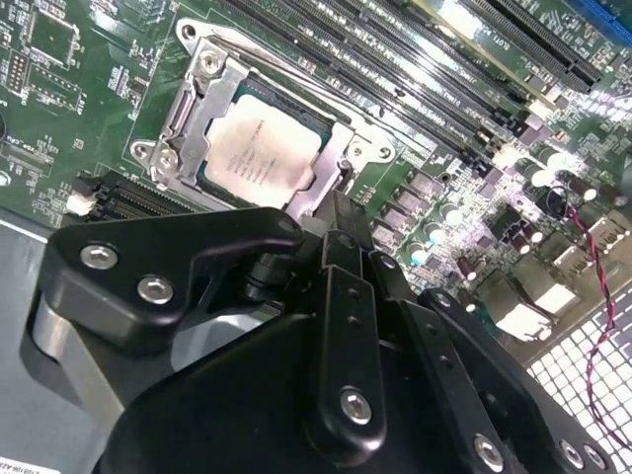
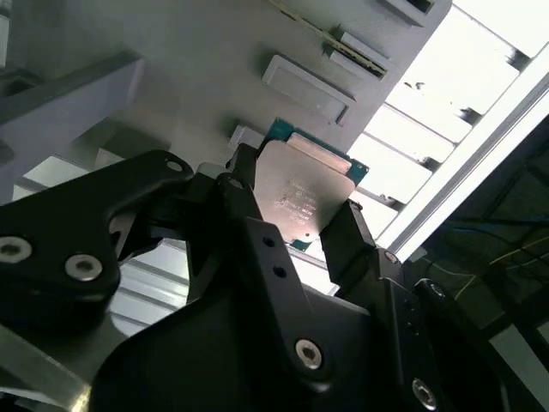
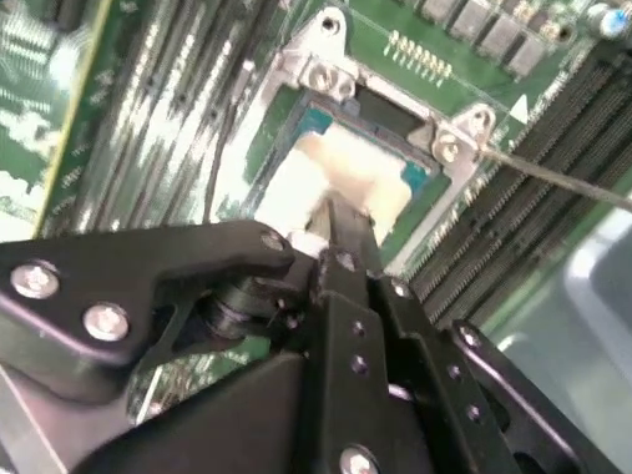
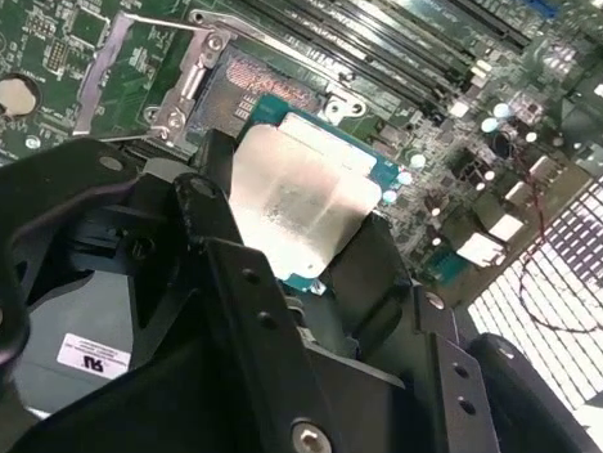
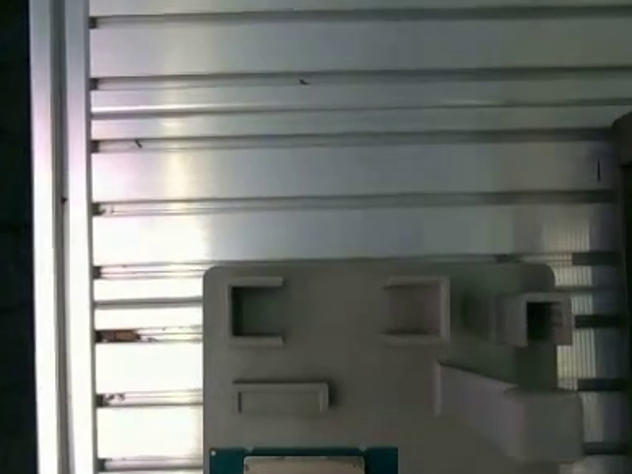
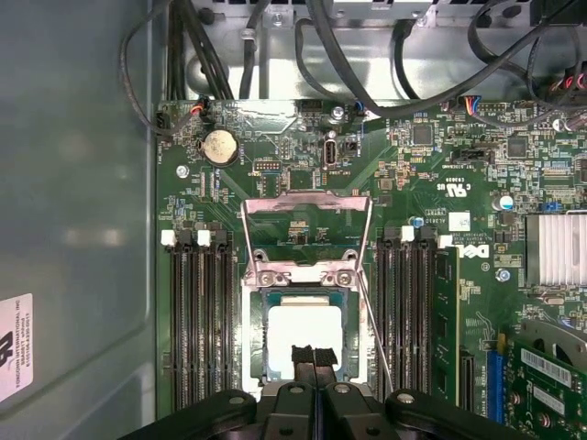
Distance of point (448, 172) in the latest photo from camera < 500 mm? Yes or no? yes
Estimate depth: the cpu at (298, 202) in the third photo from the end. 145 mm
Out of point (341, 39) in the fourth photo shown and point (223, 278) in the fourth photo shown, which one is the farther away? point (341, 39) in the fourth photo shown
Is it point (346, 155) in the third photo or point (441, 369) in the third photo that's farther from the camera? point (346, 155) in the third photo
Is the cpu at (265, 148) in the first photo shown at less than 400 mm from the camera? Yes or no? yes
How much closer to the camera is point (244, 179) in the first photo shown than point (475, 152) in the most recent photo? 38 mm
